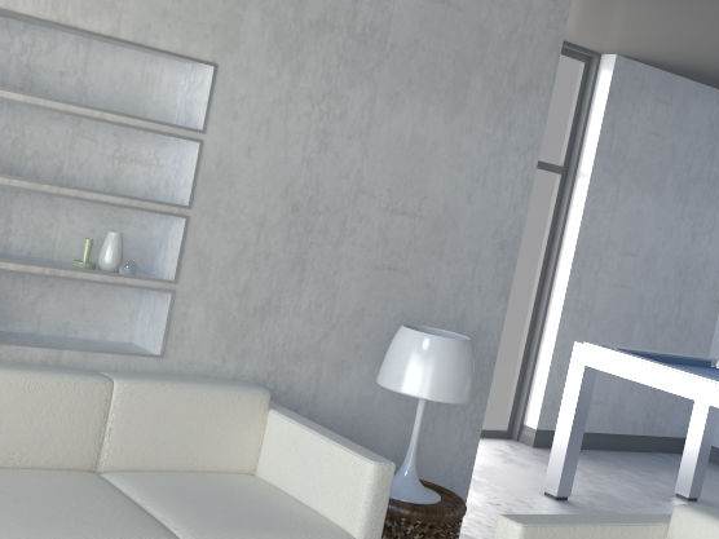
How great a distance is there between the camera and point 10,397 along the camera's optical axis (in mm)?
3270

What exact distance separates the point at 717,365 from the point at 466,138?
9.38ft

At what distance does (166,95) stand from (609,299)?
14.0ft

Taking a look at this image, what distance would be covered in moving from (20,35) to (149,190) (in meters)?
0.67

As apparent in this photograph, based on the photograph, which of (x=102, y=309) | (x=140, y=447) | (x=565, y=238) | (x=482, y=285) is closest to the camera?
(x=140, y=447)

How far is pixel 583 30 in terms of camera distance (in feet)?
21.3

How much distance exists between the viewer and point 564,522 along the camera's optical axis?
3.06 meters

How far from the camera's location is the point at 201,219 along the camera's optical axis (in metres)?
3.80

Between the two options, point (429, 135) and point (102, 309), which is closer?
point (102, 309)

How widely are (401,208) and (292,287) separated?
0.54 meters

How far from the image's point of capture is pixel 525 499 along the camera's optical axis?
5.81m

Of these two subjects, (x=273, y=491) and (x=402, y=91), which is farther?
(x=402, y=91)

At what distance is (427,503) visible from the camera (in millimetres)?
3951

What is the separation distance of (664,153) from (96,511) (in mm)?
5375

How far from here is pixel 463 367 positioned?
154 inches

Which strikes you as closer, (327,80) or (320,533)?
(320,533)

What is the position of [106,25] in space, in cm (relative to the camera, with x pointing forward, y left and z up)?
(350, 77, 75)

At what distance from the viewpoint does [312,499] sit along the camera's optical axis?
3.54 m

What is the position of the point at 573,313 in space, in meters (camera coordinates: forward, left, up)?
(7.26, -1.35, -0.28)

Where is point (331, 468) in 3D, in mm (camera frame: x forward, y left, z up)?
(3480, 85, -605)

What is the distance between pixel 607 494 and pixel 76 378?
12.4ft

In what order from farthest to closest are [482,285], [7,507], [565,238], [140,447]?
[565,238] → [482,285] → [140,447] → [7,507]

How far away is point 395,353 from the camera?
395cm
